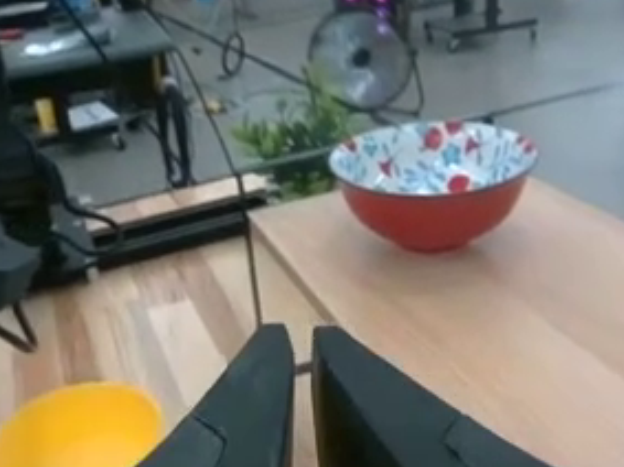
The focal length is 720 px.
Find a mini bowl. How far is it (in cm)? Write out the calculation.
Location: (455, 199)
Opposite edges: (342, 187), (521, 187)
Span in pixels = 521 − 342 = 179 px
Real span ≈ 9.8 cm
Distance = focal length × real span ÷ span in pixels = 720 × 9.8 ÷ 179 = 39.4 cm
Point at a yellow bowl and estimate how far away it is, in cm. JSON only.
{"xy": [82, 432], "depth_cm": 50.5}
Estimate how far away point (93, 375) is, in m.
0.607
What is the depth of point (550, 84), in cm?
397.4
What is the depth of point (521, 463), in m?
0.064
